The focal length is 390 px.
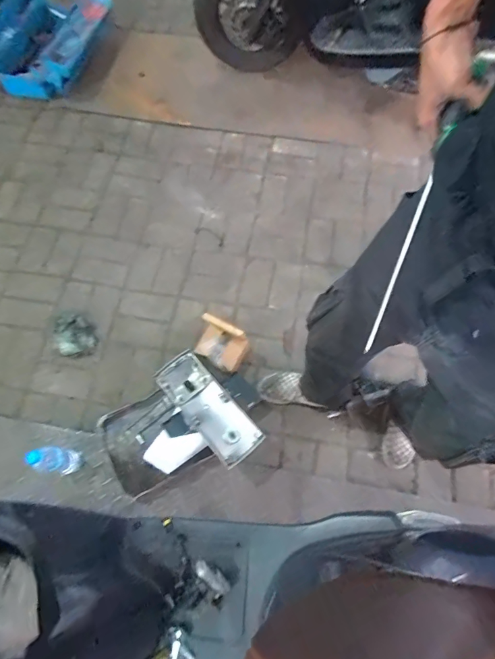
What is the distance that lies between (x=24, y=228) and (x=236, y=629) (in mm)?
1529

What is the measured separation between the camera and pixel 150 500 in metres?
1.153

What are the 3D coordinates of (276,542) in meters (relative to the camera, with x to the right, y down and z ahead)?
(0.061, 0.454, 0.830)

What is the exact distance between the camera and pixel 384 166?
1.674m

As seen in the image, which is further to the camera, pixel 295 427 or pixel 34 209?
pixel 34 209

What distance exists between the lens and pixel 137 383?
1.309 meters

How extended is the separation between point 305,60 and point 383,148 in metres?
0.547

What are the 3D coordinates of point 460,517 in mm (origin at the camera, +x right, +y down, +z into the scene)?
(624, 549, 1142)

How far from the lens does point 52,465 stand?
1.068 metres

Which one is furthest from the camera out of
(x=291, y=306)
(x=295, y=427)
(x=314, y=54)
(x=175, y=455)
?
(x=314, y=54)

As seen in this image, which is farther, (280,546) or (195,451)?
(195,451)

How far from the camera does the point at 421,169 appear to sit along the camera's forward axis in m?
1.602

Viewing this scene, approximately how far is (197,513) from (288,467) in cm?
30.4

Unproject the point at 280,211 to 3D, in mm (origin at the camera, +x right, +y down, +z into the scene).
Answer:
(136, -484, 1596)

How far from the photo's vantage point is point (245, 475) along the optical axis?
3.963ft

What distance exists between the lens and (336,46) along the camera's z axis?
152.9 cm

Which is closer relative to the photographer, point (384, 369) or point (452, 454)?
point (452, 454)

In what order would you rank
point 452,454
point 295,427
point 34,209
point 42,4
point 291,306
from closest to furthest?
1. point 452,454
2. point 295,427
3. point 291,306
4. point 34,209
5. point 42,4

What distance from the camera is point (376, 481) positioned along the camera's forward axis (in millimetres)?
1212

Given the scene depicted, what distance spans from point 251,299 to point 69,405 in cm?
72.5

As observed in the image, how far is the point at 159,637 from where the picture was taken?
0.791 m

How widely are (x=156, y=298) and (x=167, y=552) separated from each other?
2.843ft

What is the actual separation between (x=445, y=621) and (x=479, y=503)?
2.431ft
